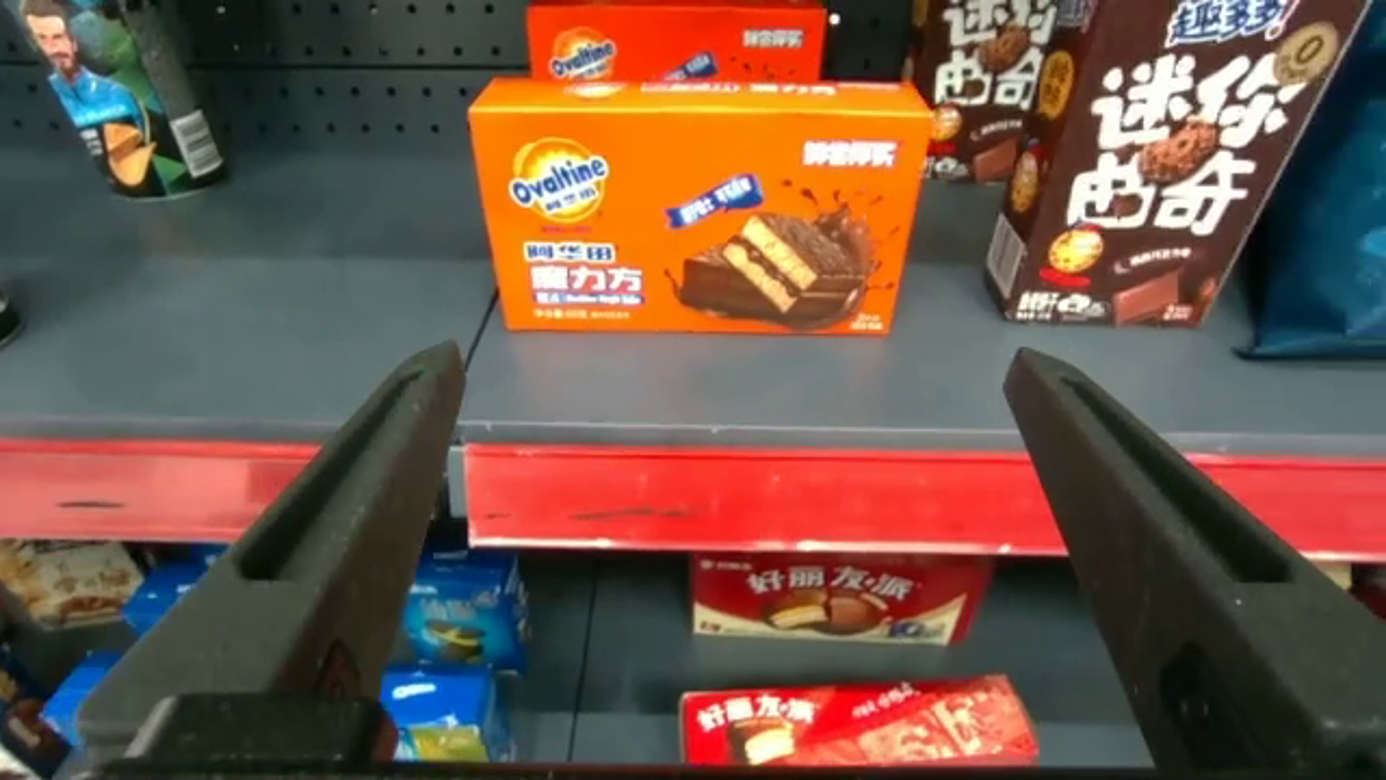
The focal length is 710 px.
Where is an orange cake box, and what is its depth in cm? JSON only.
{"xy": [700, 202], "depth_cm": 27.1}
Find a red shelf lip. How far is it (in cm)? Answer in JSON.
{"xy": [585, 497], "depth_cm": 26.5}
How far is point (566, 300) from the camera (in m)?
0.299
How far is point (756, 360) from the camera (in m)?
0.297
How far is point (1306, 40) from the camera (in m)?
0.250
